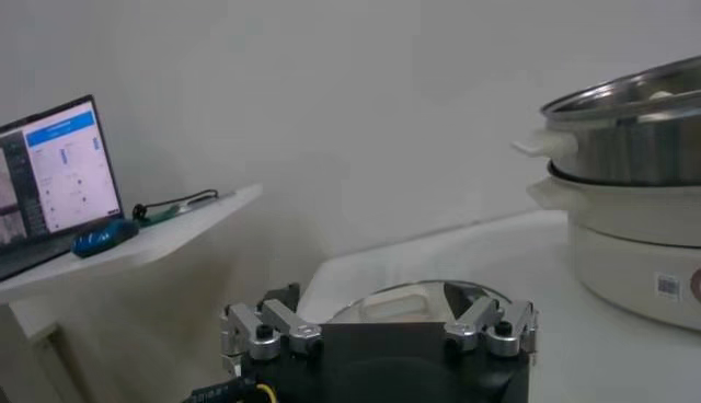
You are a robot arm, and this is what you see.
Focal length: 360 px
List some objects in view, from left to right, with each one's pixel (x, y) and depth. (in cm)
laptop: [57, 182], 70.9 cm
blue computer mouse: [98, 239], 45.4 cm
white electric cooker: [623, 153], 31.2 cm
stainless steel steamer pot: [643, 128], 29.1 cm

